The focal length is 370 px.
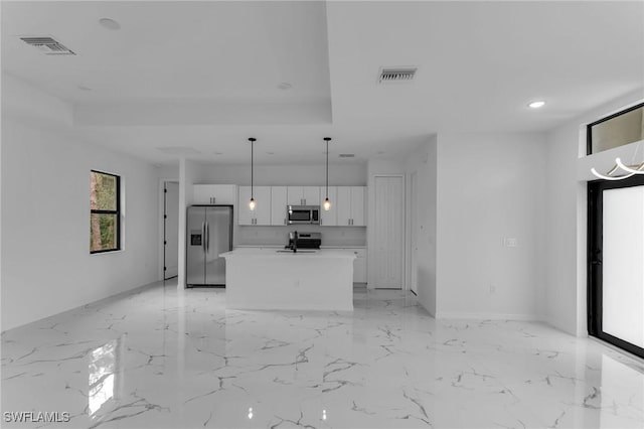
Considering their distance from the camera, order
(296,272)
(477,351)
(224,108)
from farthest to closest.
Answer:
(296,272) > (224,108) > (477,351)

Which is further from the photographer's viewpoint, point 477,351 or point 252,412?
point 477,351

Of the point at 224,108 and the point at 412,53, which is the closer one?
the point at 412,53

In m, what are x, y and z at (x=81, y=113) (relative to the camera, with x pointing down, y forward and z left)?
(-1.36, 4.98, 3.24)

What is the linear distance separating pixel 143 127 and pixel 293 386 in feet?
12.8

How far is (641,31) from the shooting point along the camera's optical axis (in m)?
2.50

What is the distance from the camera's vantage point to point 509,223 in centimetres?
521

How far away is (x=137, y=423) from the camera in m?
2.48

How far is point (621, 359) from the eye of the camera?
3.74 meters

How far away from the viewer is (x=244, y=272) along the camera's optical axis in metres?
5.88

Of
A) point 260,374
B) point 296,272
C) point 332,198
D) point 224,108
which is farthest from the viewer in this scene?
point 332,198

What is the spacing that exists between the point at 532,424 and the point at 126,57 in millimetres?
4488

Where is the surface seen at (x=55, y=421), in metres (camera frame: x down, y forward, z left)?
(1.40, 2.50, 1.80)

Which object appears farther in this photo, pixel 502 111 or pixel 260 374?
pixel 502 111

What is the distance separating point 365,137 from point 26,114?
4334 millimetres

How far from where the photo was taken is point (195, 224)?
295 inches

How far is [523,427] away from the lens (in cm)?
244

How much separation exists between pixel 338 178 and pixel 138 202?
4.16 metres

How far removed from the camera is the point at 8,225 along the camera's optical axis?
4609 millimetres

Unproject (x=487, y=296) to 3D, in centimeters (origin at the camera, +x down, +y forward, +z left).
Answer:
(116, 524, -234)

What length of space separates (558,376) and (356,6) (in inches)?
136

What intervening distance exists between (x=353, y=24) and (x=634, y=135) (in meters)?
3.26

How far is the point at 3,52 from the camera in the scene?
11.2ft
